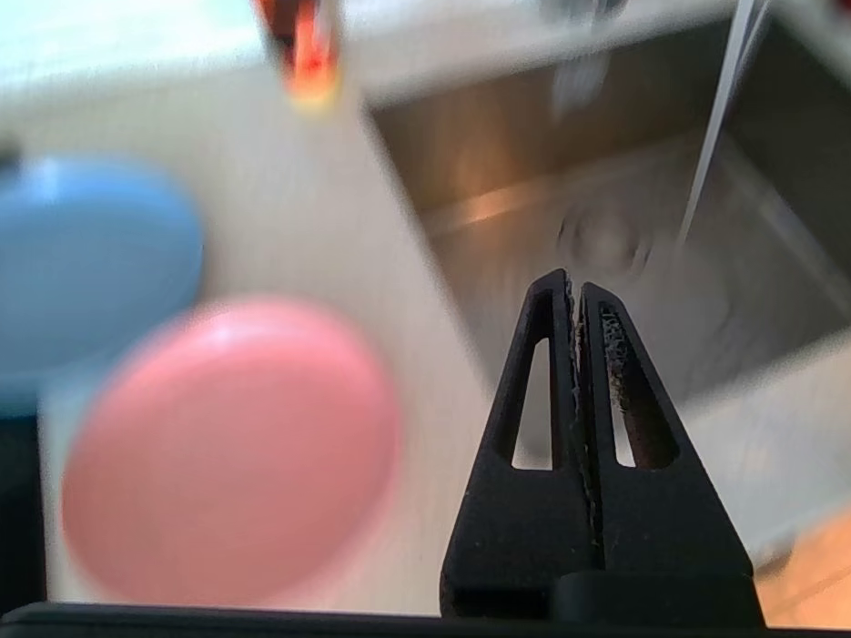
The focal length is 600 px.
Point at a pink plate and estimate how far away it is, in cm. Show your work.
Pixel: (232, 463)
Edges: (71, 450), (395, 455)
Span in the image = sqrt((395 - 71)^2 + (455 - 450)^2) = 324 px
Actual span: about 21.5 cm
Distance from the camera = focal length * actual span / span in the image = 600 * 21.5 / 324 = 39.8 cm
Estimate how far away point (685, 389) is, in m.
0.655
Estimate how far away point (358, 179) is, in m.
0.523
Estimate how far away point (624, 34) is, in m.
0.630
